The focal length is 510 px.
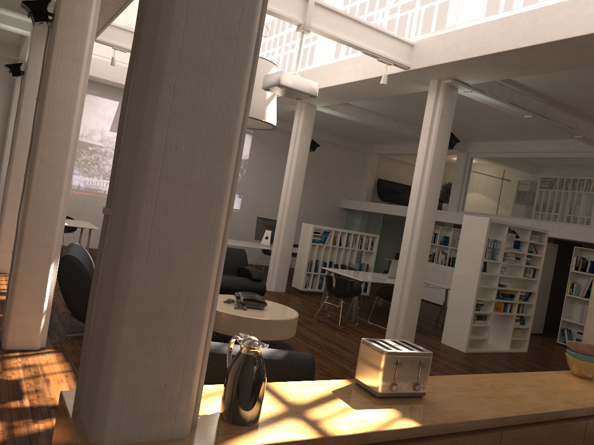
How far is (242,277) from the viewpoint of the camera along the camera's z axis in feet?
36.5

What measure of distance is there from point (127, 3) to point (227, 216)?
720 centimetres

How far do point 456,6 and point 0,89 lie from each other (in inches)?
474

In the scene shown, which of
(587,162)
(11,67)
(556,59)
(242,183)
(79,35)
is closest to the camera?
(79,35)

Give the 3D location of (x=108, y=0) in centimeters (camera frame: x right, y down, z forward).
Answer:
(-299, -353, 816)

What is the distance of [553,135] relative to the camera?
13.7 metres

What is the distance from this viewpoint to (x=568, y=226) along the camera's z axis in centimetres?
1264

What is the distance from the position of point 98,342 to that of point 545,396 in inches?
126

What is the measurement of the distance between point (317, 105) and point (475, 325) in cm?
669

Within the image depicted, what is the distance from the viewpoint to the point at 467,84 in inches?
379

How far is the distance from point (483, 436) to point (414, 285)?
21.3ft

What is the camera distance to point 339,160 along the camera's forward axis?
2039cm

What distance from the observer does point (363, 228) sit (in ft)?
65.1

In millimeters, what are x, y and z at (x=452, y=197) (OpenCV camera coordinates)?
(5143, -833, 16985)

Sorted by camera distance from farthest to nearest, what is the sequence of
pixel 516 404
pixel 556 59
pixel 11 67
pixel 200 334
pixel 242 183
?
pixel 242 183, pixel 11 67, pixel 556 59, pixel 516 404, pixel 200 334

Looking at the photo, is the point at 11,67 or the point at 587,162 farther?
the point at 587,162

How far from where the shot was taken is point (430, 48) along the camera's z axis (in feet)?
28.5

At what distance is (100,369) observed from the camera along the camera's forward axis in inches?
80.1

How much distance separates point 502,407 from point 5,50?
1512 centimetres

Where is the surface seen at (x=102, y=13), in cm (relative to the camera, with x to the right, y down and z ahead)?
(-336, -361, 888)

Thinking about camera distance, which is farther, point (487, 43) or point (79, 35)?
point (487, 43)

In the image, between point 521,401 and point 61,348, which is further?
point 61,348

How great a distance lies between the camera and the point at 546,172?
14.5 m
